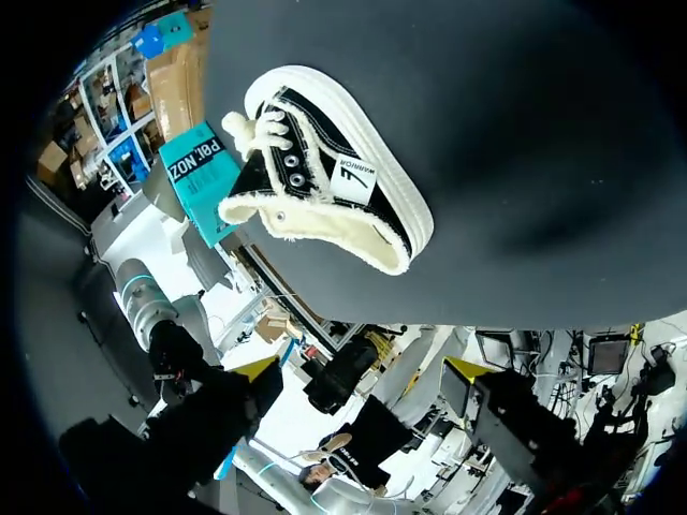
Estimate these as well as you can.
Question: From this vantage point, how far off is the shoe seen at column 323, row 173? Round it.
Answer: 16 cm

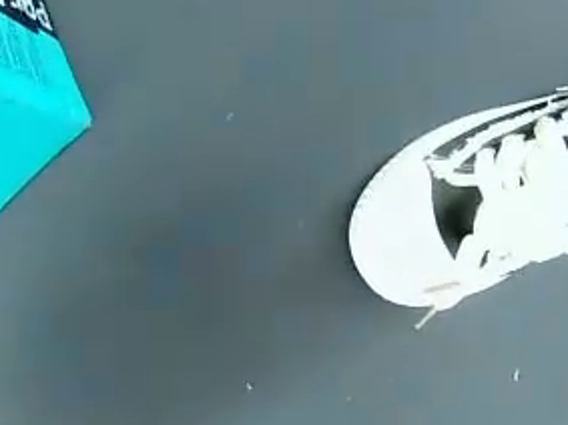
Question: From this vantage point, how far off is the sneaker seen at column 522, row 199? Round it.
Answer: 18 cm

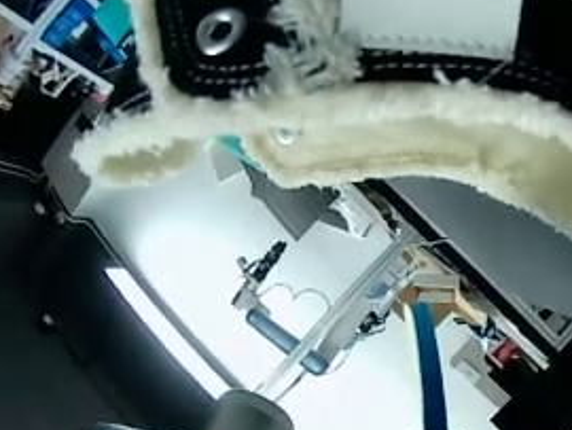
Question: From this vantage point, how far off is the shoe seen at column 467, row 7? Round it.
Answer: 7 cm

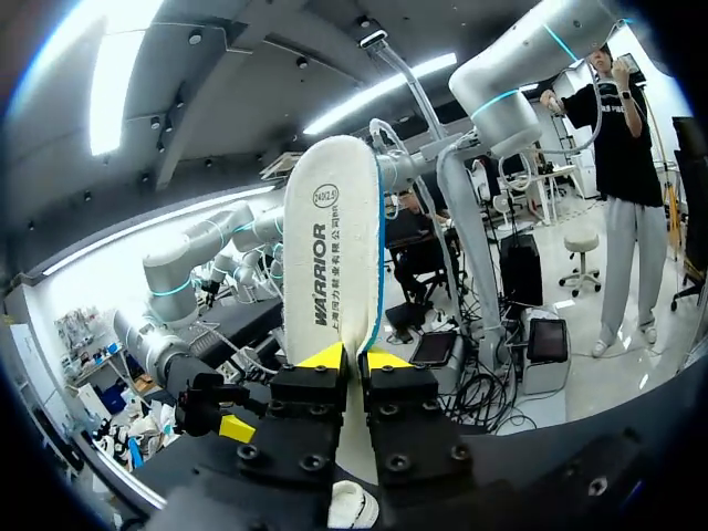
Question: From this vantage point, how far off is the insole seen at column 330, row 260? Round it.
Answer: 12 cm

